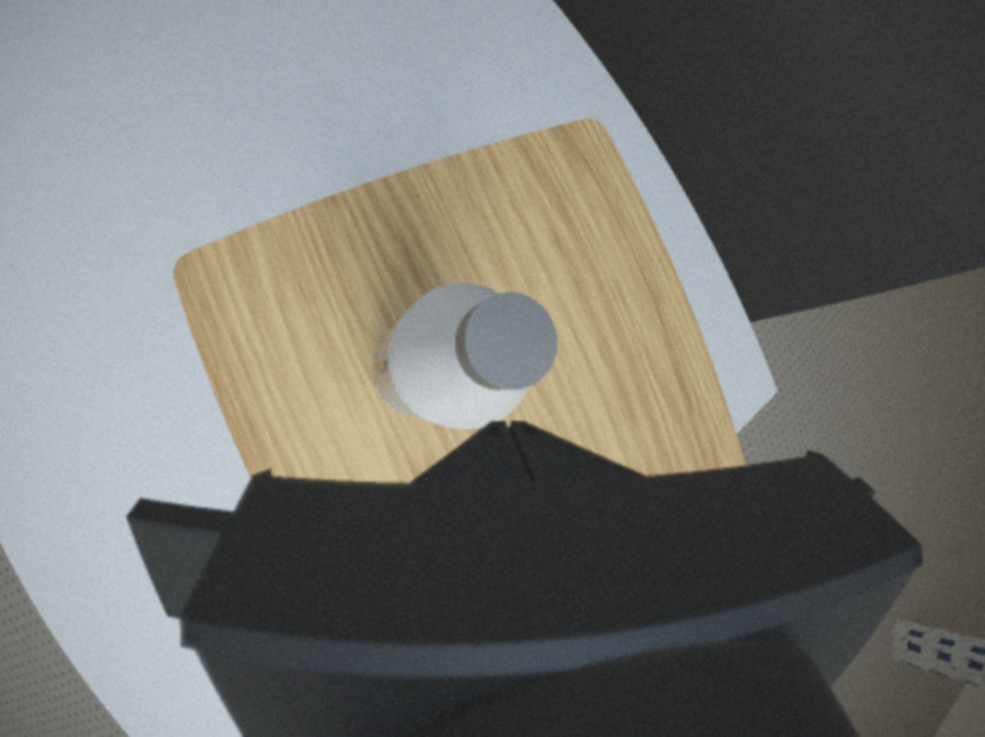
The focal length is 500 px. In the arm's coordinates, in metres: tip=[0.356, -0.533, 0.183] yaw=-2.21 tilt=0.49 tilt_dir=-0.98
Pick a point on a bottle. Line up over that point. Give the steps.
Bottle: at (485, 352)
Where the gripper would land: (433, 417)
Gap right in the image ~ 0.005 m
Gap up in the image ~ 0.021 m
Image right, in the arm's axes = (cos(yaw), sin(yaw)) = (cos(-2.21), sin(-2.21)) = (-0.597, -0.803)
Image up, in the arm's axes = (-sin(yaw), cos(yaw)) = (0.803, -0.597)
Move = gap right * image right + gap up * image up = 0.005 * (-0.597, -0.803) + 0.021 * (0.803, -0.597) = (0.014, -0.017) m
Target = tip + move = (0.356, -0.533) + (0.014, -0.017) = (0.370, -0.550) m
Length of the move = sqrt(0.014**2 + (-0.017)**2) = 0.022 m
Lined up before moving (within 0.02 m)? 0.022 >= 0.02, so no
